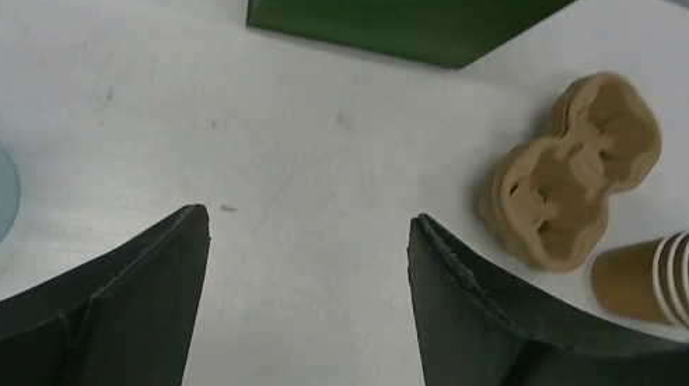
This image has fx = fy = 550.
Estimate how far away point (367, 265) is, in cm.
46.7
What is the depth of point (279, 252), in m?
0.44
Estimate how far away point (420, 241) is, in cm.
12.8
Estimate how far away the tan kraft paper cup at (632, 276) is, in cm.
50.4
